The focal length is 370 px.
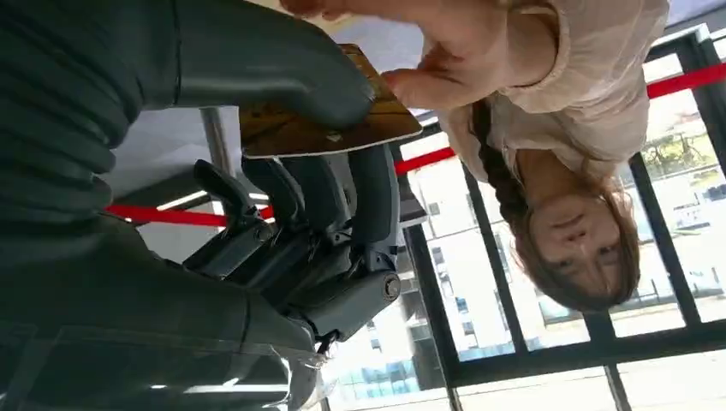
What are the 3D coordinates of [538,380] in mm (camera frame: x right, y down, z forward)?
(1510, 1484, 3164)

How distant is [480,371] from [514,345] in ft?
1.220

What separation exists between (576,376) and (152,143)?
3.691 metres

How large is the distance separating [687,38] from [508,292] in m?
2.338

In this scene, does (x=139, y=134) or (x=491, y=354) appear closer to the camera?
(x=139, y=134)

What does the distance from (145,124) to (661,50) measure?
11.848 ft

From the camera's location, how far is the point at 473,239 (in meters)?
3.434

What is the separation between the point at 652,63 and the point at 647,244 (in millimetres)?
1390

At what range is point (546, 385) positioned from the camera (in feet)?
10.301

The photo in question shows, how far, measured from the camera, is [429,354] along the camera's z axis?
3.482 m

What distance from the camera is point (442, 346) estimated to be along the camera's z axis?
135.01 inches

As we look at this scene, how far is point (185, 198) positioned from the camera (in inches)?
121.16

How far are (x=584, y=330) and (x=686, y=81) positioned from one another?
2.551 m

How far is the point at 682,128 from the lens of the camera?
288.3 cm

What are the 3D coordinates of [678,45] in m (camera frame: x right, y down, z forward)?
(2.324, -1.201, 2.709)

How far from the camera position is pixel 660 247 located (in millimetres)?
2860

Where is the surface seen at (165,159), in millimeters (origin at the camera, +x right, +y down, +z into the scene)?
(-1446, -356, 2694)

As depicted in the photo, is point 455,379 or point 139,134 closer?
point 139,134

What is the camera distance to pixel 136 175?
2.842m

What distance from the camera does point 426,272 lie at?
3.527m

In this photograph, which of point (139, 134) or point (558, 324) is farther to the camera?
point (558, 324)
